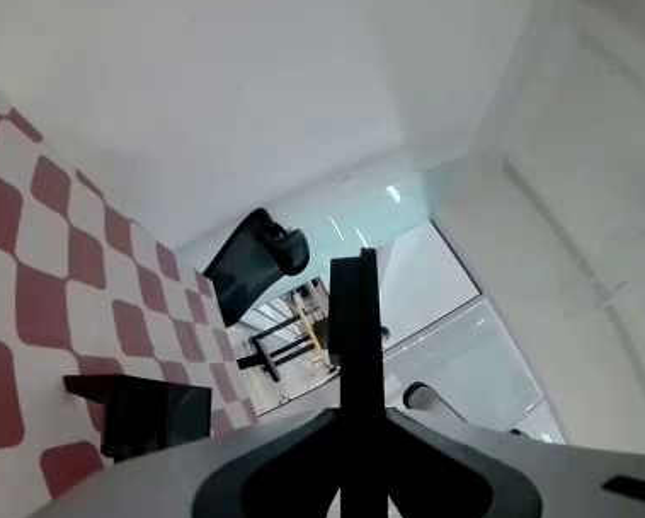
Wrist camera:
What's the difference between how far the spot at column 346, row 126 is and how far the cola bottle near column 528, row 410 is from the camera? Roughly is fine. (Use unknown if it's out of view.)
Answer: unknown
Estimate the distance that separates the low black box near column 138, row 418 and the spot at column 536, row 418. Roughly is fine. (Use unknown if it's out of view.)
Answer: ~2.82 m
